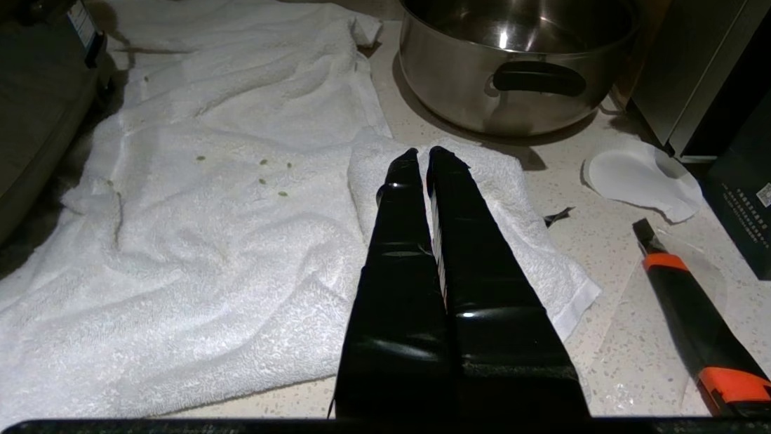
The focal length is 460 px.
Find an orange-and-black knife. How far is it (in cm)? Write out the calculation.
Position in the image: (701, 329)
Edges: (675, 343), (721, 313)
Apparent size = √((721 − 675)² + (343 − 313)²) = 55 px
True size ≈ 3.9 cm
Distance from the camera = focal length × true size / apparent size = 460 × 3.9 / 55 = 32.6 cm
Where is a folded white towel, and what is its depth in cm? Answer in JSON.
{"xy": [505, 209], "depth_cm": 33.7}
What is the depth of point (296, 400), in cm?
30.2
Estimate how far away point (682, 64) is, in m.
0.425
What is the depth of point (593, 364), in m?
0.323
